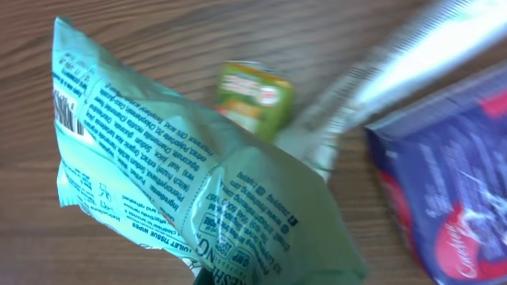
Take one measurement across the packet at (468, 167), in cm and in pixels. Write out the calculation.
Actual span ≈ 13.9 cm
Edge pixels: (447, 89), (501, 282)
Apparent span = sqrt((501 - 447)^2 + (282 - 89)^2) = 200 px
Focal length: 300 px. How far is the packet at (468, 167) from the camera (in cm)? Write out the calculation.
Distance = focal length * actual span / apparent span = 300 * 13.9 / 200 = 20.9 cm
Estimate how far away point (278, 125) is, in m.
0.226
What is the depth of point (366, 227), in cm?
26.5
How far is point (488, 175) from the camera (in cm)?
18.9
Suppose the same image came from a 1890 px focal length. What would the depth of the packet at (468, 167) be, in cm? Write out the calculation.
Distance = focal length * actual span / apparent span = 1890 * 13.9 / 200 = 131.4 cm
